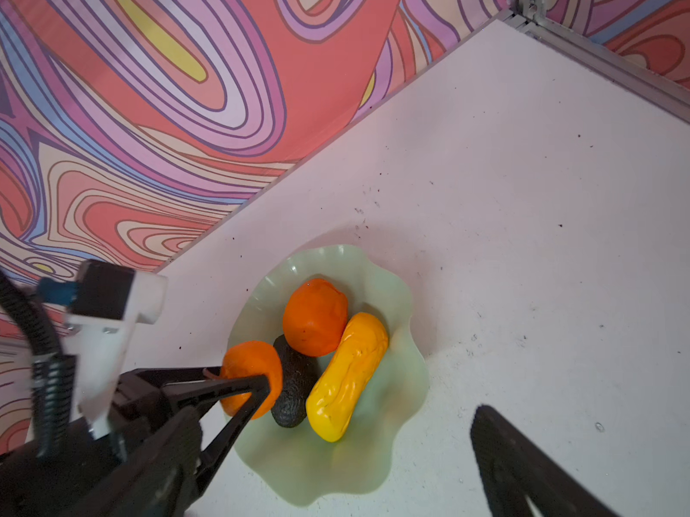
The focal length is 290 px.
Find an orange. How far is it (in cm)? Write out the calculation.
Location: (315, 316)
Edges: (285, 306), (344, 328)
Size in pixels = sqrt((344 - 285)^2 + (328 - 306)^2) = 63 px
Physical size ≈ 6.5 cm
Distance from the camera = focal length * physical size / size in pixels = 290 * 6.5 / 63 = 29.9 cm
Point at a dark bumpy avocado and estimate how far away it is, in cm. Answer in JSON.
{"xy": [301, 369], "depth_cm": 31.0}
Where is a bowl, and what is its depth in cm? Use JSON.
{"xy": [306, 467], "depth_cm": 26.8}
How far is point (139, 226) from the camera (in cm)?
56.2
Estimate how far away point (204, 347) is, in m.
0.451
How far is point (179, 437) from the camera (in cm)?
8.3
